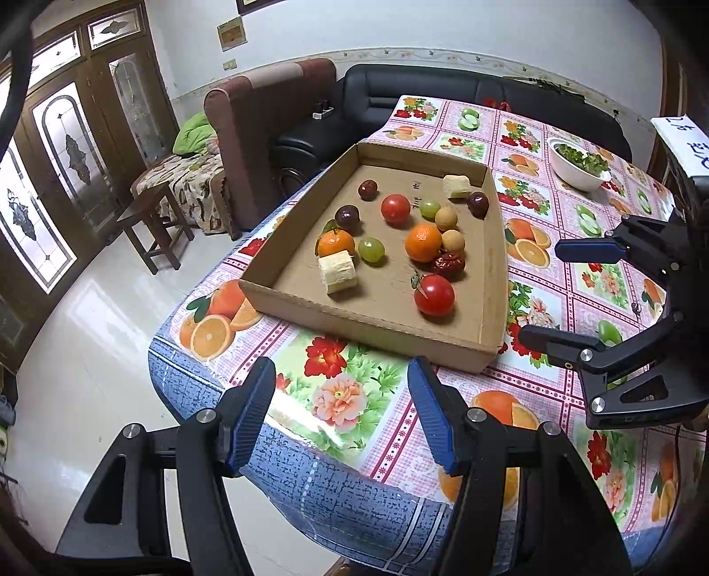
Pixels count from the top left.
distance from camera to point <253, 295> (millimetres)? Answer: 210 mm.
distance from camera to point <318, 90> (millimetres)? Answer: 1379 mm.
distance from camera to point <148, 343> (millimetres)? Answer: 1178 mm.
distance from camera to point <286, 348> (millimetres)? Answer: 208 mm.
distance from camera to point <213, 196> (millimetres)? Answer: 1423 mm.
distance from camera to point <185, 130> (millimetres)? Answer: 1841 mm.
